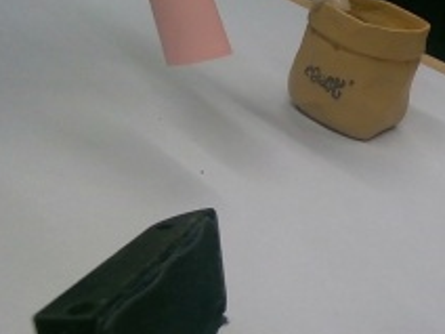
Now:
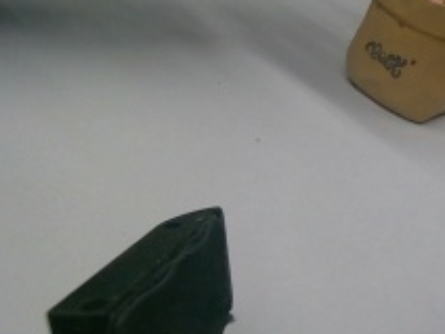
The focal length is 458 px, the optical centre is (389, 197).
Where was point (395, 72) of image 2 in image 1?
[335, 93]
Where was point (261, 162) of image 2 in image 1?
[205, 194]
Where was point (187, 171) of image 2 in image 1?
[129, 209]
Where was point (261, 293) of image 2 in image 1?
hidden
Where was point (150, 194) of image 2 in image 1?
[89, 236]
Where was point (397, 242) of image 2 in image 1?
[345, 259]
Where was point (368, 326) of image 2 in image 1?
out of view
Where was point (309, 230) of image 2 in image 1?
[255, 256]
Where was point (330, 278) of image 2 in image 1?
[278, 301]
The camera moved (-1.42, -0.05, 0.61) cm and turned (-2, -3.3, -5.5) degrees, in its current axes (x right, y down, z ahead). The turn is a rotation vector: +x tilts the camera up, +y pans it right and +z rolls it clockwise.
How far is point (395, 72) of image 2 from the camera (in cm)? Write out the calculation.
Same point in image 1: (335, 93)
Lens distortion: small
Without the rotation = (335, 93) rotated by (2, 3.3, 5.5) degrees = (372, 73)
Parallax in x = 372 - 395 = -23 px
Pixels from centre = 372 - 389 = -17 px
Depth = (focal length * move right - pixels from centre * move ahead) / parallax = (458 * (-1.42) - (-17) * 0.61) / (-23) = (-650.36 - (-10.37)) / (-23) = -639.99 / (-23) = 27.8 cm
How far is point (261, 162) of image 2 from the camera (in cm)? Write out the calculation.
Same point in image 1: (205, 194)
Lens distortion: small
Without the rotation = (205, 194) rotated by (2, 3.3, 5.5) degrees = (237, 162)
Parallax in x = 237 - 261 = -24 px
Pixels from centre = 237 - 389 = -152 px
Depth = (focal length * move right - pixels from centre * move ahead) / parallax = (458 * (-1.42) - (-152) * 0.61) / (-24) = (-650.36 - (-92.72)) / (-24) = -557.64 / (-24) = 23.2 cm
